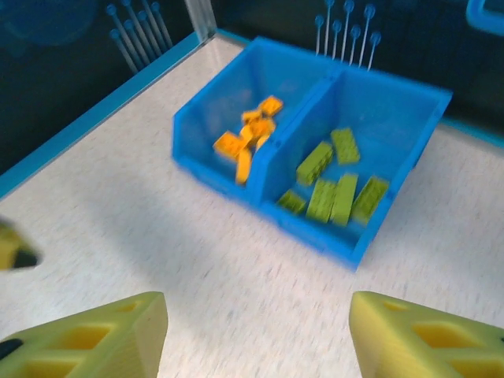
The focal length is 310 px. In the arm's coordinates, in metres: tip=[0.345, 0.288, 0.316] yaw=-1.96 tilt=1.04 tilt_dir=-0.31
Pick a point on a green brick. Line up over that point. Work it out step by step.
Green brick: pixel (324, 190)
Going straight down, the gripper lands at: (293, 369)
Error right in the image ~ 0.063 m
Error up in the image ~ 0.223 m
Image right, in the arm's axes = (cos(yaw), sin(yaw)) = (cos(-1.96), sin(-1.96)) = (-0.379, -0.925)
Image up, in the arm's axes = (-sin(yaw), cos(yaw)) = (0.925, -0.379)
Move = error right * image right + error up * image up = 0.063 * (-0.379, -0.925) + 0.223 * (0.925, -0.379) = (0.182, -0.143) m
Goal = tip + move = (0.345, 0.288) + (0.182, -0.143) = (0.527, 0.145) m
Length of the move = sqrt(0.182**2 + (-0.143)**2) = 0.231 m
Lined up before the move (within 0.02 m)? 0.231 >= 0.02, so no
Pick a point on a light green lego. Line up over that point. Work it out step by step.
Light green lego: pixel (343, 141)
Going straight down, the gripper lands at: (293, 369)
Error right in the image ~ 0.104 m
Error up in the image ~ 0.313 m
Image right, in the arm's axes = (cos(yaw), sin(yaw)) = (cos(-1.96), sin(-1.96)) = (-0.379, -0.925)
Image up, in the arm's axes = (-sin(yaw), cos(yaw)) = (0.925, -0.379)
Move = error right * image right + error up * image up = 0.104 * (-0.379, -0.925) + 0.313 * (0.925, -0.379) = (0.250, -0.215) m
Goal = tip + move = (0.345, 0.288) + (0.250, -0.215) = (0.595, 0.073) m
Length of the move = sqrt(0.250**2 + (-0.215)**2) = 0.330 m
Lined up before the move (within 0.02 m)? 0.330 >= 0.02, so no
